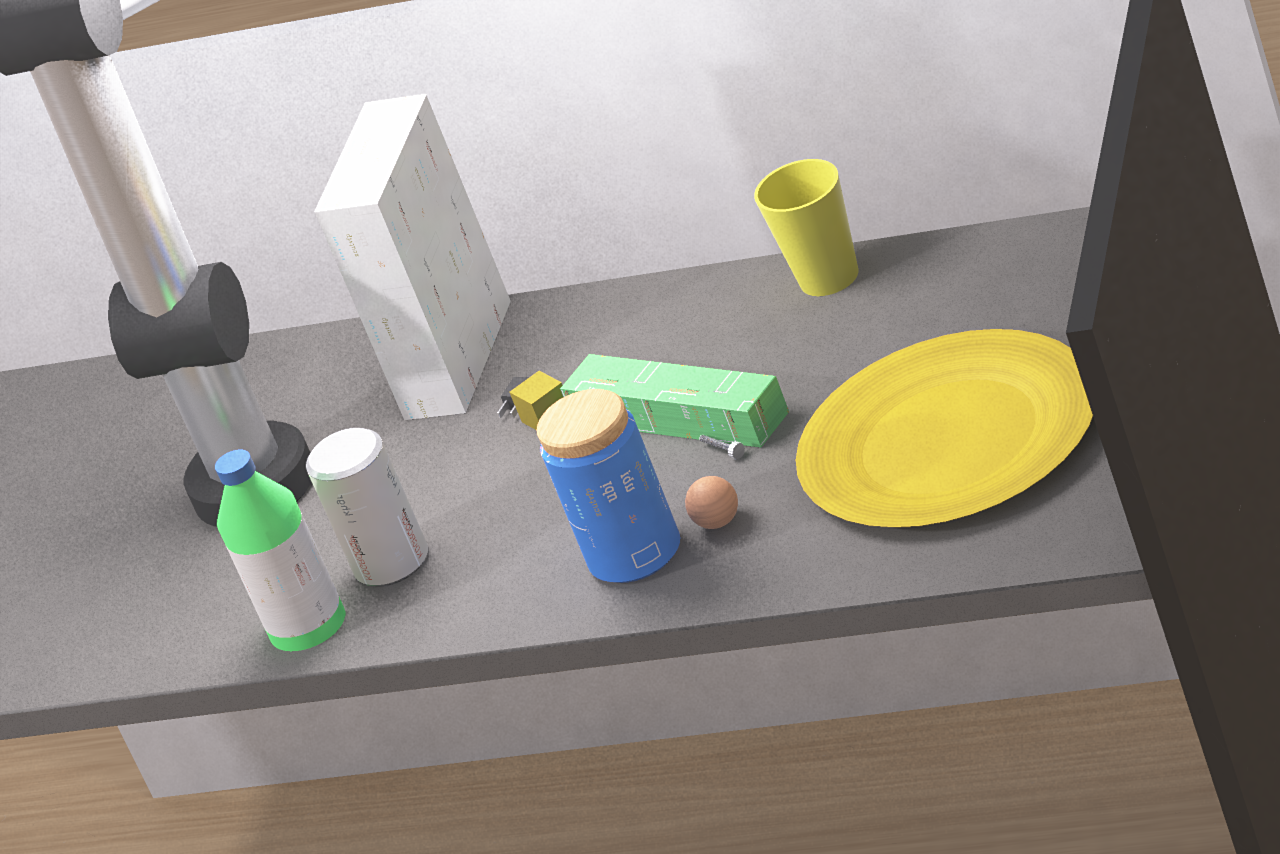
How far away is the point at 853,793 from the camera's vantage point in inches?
184.24

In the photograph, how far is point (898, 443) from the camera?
386.1 centimetres

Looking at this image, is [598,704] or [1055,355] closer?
[1055,355]

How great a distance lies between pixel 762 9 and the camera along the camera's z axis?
4.258 meters

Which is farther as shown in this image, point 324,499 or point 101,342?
point 101,342

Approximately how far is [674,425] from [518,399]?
152mm

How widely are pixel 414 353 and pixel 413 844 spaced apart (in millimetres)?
906

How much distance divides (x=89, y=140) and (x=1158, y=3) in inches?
34.40

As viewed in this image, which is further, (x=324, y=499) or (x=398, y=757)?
(x=398, y=757)

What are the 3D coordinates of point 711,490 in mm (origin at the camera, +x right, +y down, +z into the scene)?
(57, 51, 3828)

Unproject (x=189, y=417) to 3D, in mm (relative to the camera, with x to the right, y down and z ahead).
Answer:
(-381, -8, 4032)

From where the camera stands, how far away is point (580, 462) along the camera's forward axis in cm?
375.9

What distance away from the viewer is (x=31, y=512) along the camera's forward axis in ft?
13.756

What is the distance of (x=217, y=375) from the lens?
4.007 metres

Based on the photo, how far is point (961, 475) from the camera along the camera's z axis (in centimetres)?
380.0

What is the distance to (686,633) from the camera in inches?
148.24

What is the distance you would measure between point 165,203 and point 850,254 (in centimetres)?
58.7

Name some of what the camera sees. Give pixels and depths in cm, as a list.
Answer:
- cup [810,224]: 401.8 cm
- box [687,398]: 394.2 cm
